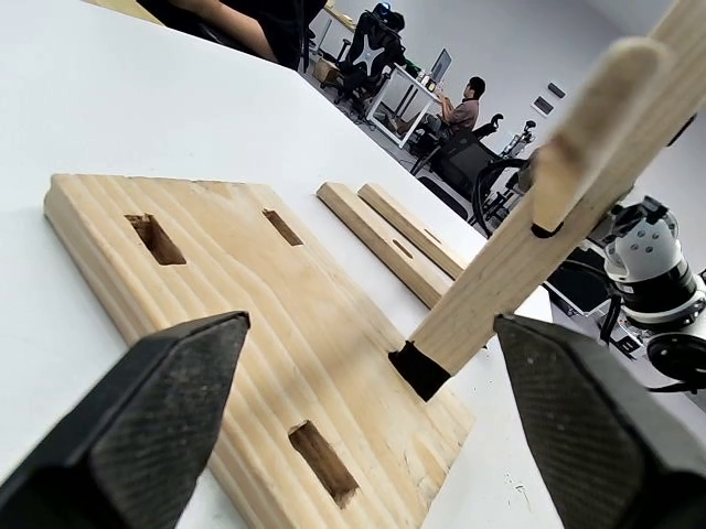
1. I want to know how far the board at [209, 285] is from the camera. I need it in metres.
The depth is 0.169 m.
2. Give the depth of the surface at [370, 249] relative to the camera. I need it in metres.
0.367 m, roughly.
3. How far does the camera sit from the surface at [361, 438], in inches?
The surface at [361, 438] sits about 6.4 in away.
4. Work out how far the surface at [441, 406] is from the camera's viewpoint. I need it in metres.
Its depth is about 0.219 m.
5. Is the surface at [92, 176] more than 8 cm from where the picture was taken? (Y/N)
Y
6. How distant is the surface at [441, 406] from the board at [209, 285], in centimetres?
Looks like 15.9 cm.
